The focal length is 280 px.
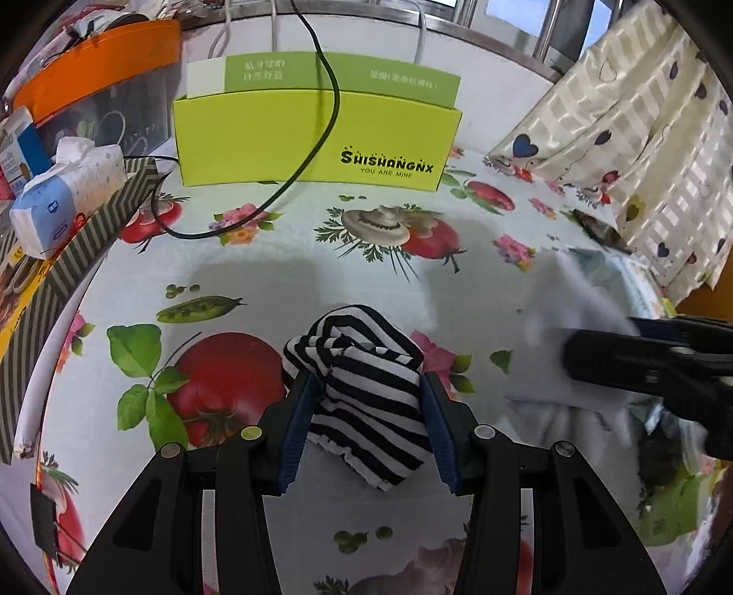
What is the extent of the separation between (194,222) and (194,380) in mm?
138

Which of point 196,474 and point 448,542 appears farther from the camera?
point 448,542

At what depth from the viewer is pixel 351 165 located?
245 mm

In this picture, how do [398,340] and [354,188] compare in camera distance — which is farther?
[354,188]

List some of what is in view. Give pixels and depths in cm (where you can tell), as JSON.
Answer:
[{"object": "rolled black-and-white striped sock", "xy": [366, 389], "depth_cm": 10.9}, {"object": "blurred grey sock", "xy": [569, 327], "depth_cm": 8.4}, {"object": "orange bin", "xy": [100, 63]}, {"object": "tissue pack", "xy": [68, 192]}, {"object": "fruit-print tablecloth", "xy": [257, 283], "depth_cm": 16.6}, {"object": "open lime-green box", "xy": [313, 135], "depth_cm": 21.4}]

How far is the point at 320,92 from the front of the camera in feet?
0.592

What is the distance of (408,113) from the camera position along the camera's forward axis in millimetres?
205

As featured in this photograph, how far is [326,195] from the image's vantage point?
240 mm

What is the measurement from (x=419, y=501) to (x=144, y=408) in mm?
145

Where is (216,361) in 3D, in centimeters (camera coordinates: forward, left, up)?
(13.2, 7.8, -2.8)

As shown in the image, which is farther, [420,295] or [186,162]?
[186,162]

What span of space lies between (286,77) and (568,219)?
425 mm

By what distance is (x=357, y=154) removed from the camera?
0.236 m

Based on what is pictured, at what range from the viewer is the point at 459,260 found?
0.212 meters

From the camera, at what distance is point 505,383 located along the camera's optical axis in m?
0.151

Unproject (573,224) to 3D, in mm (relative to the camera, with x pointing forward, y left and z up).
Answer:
(338, -326, 130)

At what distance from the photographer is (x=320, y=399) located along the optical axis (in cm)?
11.7

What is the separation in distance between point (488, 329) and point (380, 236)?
0.106 meters
